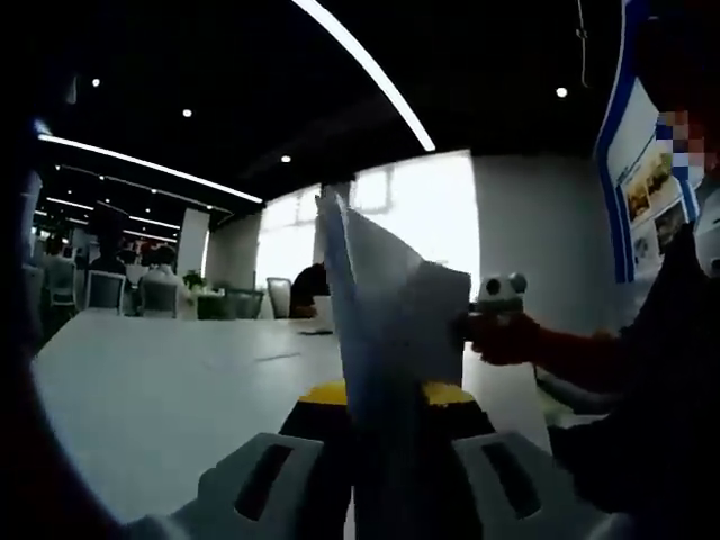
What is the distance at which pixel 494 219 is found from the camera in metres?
2.30

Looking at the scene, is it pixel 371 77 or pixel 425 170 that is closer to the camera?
pixel 371 77

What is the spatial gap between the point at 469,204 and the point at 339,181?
2001 millimetres

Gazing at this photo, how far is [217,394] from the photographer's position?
26.4 cm

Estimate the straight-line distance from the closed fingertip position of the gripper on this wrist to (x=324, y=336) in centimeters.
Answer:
79.7

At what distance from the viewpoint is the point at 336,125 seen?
2.46m

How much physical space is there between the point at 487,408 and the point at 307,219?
3828 mm

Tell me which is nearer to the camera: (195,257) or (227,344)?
(227,344)

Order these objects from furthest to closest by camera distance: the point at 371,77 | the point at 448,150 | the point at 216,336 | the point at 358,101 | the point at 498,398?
the point at 448,150 > the point at 358,101 > the point at 371,77 > the point at 216,336 > the point at 498,398

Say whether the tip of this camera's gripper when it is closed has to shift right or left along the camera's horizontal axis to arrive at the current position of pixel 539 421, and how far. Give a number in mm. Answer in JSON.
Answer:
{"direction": "right", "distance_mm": 225}

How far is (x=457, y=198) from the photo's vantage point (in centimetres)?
254.1

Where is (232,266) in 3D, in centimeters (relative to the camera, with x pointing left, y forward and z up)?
(353.5, 487.6, 11.2)

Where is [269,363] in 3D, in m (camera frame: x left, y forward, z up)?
(0.251, 0.465, -0.210)

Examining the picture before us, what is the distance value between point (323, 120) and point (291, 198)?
1.99 metres

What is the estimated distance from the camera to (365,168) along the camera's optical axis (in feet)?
10.57

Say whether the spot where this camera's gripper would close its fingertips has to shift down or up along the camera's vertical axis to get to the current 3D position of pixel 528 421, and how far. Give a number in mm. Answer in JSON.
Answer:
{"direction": "down", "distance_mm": 160}

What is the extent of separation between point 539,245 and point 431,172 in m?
1.56

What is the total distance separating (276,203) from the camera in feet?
14.06

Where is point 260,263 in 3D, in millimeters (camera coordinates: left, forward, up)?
(2354, 4242, 137)

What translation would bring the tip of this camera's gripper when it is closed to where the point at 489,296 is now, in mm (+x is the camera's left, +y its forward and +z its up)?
(-183, 238, 8)

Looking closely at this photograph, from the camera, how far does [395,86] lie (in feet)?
4.97

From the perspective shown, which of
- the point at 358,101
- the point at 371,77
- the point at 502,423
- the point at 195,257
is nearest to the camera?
the point at 502,423

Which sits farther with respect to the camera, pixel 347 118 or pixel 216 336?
pixel 347 118

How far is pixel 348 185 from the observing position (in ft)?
11.06

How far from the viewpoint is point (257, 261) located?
14.223 ft

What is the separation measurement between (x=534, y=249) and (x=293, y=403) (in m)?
2.48

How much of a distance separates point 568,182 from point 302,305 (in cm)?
287.9
